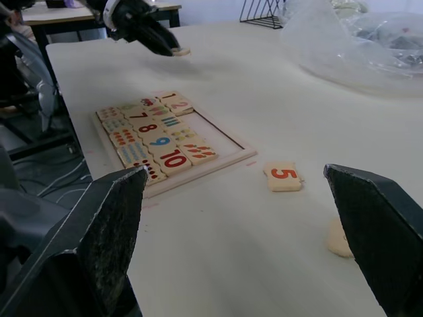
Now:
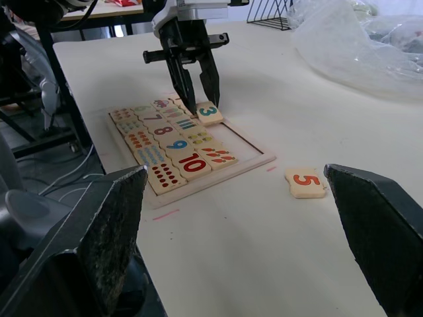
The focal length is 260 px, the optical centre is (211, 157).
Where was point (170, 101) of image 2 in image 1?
[157, 99]
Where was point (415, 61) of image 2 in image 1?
[398, 57]
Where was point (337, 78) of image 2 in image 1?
[323, 74]
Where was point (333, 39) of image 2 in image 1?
[319, 36]
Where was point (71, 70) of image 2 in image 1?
[62, 71]
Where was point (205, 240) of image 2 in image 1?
[180, 232]
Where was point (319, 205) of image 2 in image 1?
[296, 198]
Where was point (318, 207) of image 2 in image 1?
[294, 200]
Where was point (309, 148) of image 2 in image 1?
[290, 143]
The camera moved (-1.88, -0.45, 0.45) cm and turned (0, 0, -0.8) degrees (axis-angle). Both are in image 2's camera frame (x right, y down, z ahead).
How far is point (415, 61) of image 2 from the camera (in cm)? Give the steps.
Match in image 1: (398, 57)
Lens distortion: too large to triangulate
Depth ≈ 38.3 cm
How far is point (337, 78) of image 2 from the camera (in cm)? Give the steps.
Match in image 1: (323, 74)
Lens distortion: small
With the camera's turn undone = (323, 74) rotated by (0, 0, 0.8) degrees = (324, 76)
Parallax in x = 324 - 337 = -13 px
Pixels from centre = 324 - 211 = 113 px
Depth = (focal length × move right - pixels from centre × move ahead) / parallax = (260 × (-1.88) - 113 × 0.45) / (-13) = (-488.8 - 50.85) / (-13) = -539.65 / (-13) = 41.5 cm
